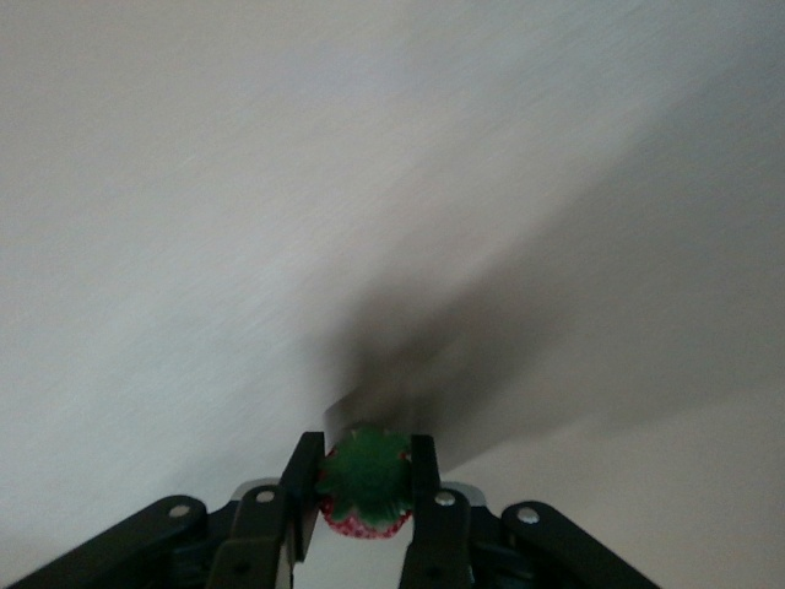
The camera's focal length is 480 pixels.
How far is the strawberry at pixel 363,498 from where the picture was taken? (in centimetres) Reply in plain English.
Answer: The estimated depth of the strawberry at pixel 363,498 from the camera is 12.6 cm.
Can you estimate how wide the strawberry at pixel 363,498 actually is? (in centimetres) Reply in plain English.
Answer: The estimated width of the strawberry at pixel 363,498 is 2.6 cm.
